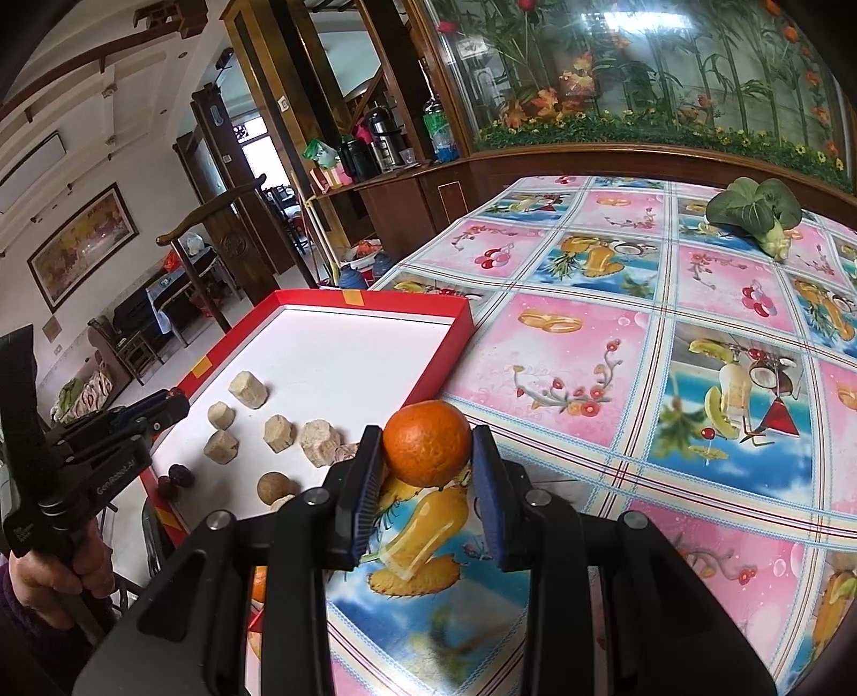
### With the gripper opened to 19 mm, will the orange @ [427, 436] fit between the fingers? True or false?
False.

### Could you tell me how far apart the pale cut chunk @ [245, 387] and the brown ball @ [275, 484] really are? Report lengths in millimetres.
~102 mm

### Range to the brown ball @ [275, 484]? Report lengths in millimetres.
174 mm or so.

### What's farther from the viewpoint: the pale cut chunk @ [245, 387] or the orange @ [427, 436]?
The pale cut chunk is more distant.

